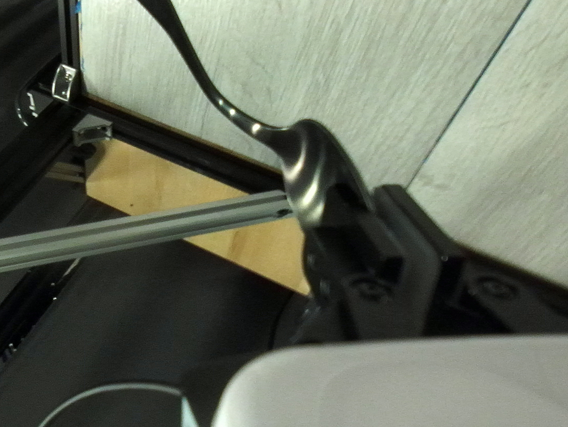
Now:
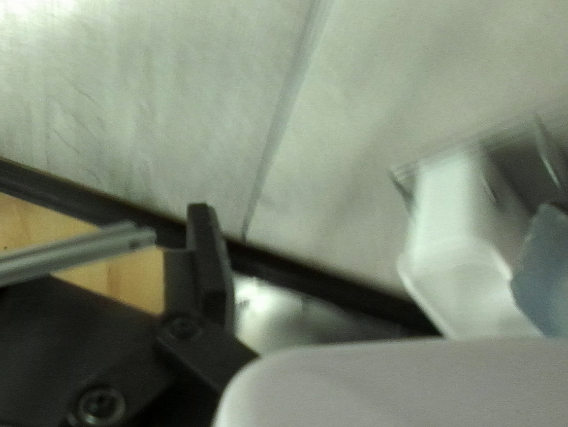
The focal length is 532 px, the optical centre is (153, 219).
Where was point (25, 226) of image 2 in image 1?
[159, 186]
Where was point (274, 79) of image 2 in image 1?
[468, 59]
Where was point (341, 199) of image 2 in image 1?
[510, 181]
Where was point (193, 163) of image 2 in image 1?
[356, 137]
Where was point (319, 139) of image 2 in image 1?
[502, 120]
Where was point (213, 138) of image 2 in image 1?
[385, 113]
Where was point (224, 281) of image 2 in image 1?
on the gripper
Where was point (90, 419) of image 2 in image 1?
on the gripper
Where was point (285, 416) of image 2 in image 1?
on the gripper
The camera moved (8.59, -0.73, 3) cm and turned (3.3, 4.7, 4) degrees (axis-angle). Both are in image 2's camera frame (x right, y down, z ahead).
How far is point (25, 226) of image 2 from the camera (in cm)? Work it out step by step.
In image 1: (159, 186)
Lens distortion: small
Without the rotation = (159, 186) rotated by (-3.3, -4.7, -4) degrees = (114, 218)
Disparity in x = 114 - 25 = 89 px
Pixels from centre = 114 - 153 = -39 px
Depth = (focal length * move right - pixels from centre * move ahead) / disparity = (532 * 8.59 - (-39) * 3) / 89 = (4569.88 - (-117)) / 89 = 4686.88 / 89 = 52.7 cm
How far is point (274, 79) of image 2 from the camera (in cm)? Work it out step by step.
In image 1: (468, 59)
Lens distortion: small
Without the rotation = (468, 59) rotated by (-3.3, -4.7, -4) degrees = (397, 79)
Disparity in x = 397 - 274 = 123 px
Pixels from centre = 397 - 153 = 244 px
Depth = (focal length * move right - pixels from centre * move ahead) / disparity = (532 * 8.59 - 244 * 3) / 123 = (4569.88 - 732) / 123 = 3837.88 / 123 = 31.2 cm
